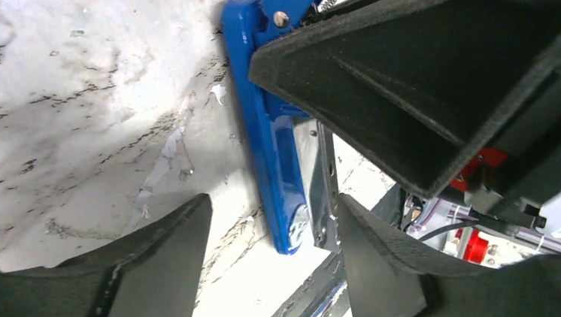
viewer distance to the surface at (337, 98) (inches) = 4.5
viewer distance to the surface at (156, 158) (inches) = 5.0
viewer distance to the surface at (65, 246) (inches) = 4.4
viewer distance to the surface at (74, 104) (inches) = 3.9
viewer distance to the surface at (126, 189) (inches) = 4.8
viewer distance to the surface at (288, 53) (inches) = 4.4
